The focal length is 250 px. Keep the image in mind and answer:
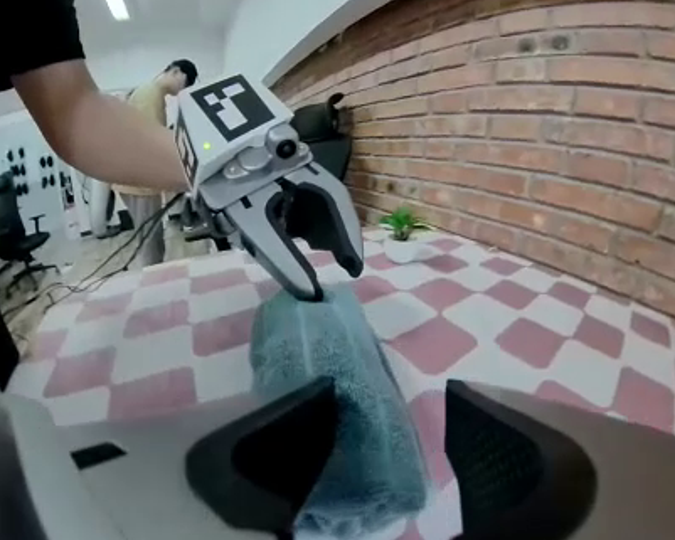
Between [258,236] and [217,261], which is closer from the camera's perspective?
[258,236]

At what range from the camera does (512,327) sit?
0.828 ft

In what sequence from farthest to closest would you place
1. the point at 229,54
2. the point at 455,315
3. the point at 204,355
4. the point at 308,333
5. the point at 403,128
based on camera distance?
the point at 229,54
the point at 403,128
the point at 455,315
the point at 204,355
the point at 308,333

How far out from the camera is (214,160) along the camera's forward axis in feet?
0.571

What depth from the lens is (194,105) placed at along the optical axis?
6.49 inches

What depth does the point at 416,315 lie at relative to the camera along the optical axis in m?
0.292

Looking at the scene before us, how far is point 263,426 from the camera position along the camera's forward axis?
60mm

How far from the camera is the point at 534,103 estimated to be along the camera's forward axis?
1.098ft

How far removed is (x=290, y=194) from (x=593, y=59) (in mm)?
549

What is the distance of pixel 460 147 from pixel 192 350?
0.630 meters

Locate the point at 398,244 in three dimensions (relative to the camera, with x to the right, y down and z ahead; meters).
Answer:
(0.101, -0.043, 0.416)

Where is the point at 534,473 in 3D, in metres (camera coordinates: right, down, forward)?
(0.043, 0.050, 0.039)

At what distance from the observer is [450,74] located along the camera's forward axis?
479 millimetres

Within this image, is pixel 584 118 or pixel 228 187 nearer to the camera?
pixel 228 187

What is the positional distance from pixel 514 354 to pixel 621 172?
1.223ft

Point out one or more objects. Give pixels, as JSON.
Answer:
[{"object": "towel", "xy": [334, 374]}]

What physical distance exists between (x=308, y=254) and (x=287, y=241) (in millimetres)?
282

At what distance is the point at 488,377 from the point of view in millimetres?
193
